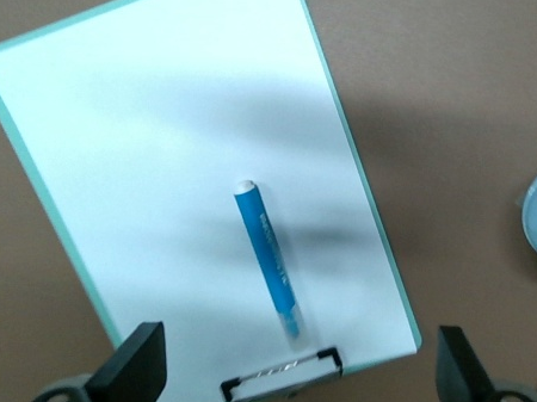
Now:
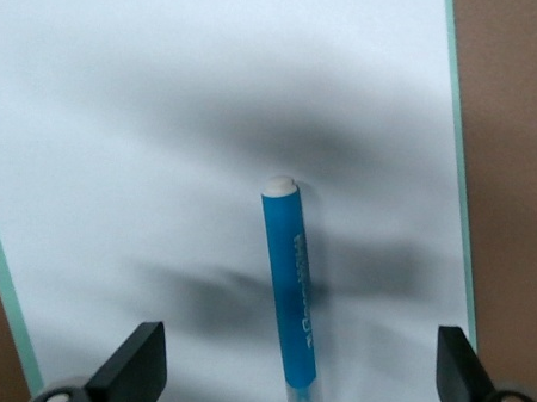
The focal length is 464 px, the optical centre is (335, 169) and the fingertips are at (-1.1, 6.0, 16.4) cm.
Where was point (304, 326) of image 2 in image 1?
[279, 271]
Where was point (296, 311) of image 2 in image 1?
[271, 262]
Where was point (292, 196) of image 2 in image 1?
[253, 190]
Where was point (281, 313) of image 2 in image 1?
[262, 264]
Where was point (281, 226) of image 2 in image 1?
[249, 210]
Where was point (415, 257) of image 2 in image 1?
[343, 229]
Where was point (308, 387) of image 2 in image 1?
[291, 310]
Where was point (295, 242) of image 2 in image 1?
[261, 219]
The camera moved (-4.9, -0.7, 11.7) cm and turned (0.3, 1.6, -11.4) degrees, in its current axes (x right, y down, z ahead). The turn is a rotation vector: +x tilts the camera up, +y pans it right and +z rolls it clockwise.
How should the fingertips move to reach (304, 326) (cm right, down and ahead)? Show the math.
In image 1: (279, 271)
Lens distortion: small
Corrected for the turn = (279, 271) rotated by (-0.3, -1.6, 11.4) degrees = (246, 260)
Disparity in y = 260 - 326 = -66 px
Pixels from centre = 260 - 169 = 91 px
Depth = (focal length * move down - pixels from centre * move ahead) / disparity = (464 * (-0.7) - 91 * 11.7) / (-66) = (-324.8 - 1064.7) / (-66) = -1389.5 / (-66) = 21.1 cm
Right of the camera = (x - centre x) * depth / focal length = (304 - 335) * 21.1 / 464 = -1.4 cm
Down from the camera = (y - centre y) * depth / focal length = (326 - 169) * 21.1 / 464 = 7.1 cm
Offset = (right, down, depth) - fingertips = (-1.4, 7.1, 21.1) - (-1.1, 6.0, 16.4) = (-0.3, 1.1, 4.7) cm
Between the fingers? no
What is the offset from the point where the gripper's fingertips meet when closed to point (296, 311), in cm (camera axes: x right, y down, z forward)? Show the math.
In image 1: (271, 262)
Lens distortion: small
Corrected for the turn = (271, 262) rotated by (-0.3, -1.6, 11.4) degrees = (240, 249)
Disparity in y = 249 - 311 = -62 px
Pixels from centre = 249 - 169 = 80 px
Depth = (focal length * move down - pixels from centre * move ahead) / disparity = (464 * (-0.7) - 80 * 11.7) / (-62) = (-324.8 - 936) / (-62) = -1260.8 / (-62) = 20.3 cm
Right of the camera = (x - centre x) * depth / focal length = (296 - 335) * 20.3 / 464 = -1.7 cm
Down from the camera = (y - centre y) * depth / focal length = (311 - 169) * 20.3 / 464 = 6.2 cm
Offset = (right, down, depth) - fingertips = (-1.7, 6.2, 20.3) - (-1.1, 6.0, 16.4) = (-0.6, 0.2, 3.9) cm
Between the fingers? no
